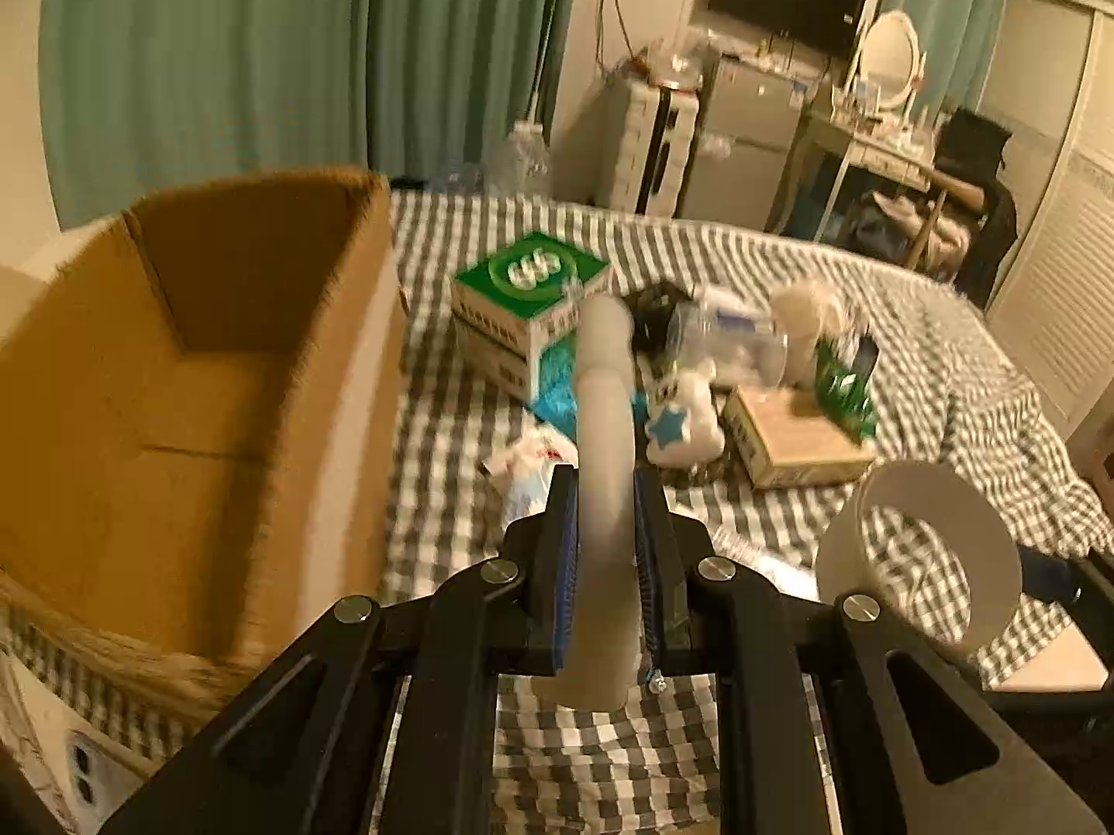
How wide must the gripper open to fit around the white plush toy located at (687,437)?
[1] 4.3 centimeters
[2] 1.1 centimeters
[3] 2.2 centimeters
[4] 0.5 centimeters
[1] 4.3 centimeters
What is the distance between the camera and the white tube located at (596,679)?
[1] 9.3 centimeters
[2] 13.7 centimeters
[1] 9.3 centimeters
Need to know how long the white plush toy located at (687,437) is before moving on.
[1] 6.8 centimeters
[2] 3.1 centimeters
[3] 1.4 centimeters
[1] 6.8 centimeters
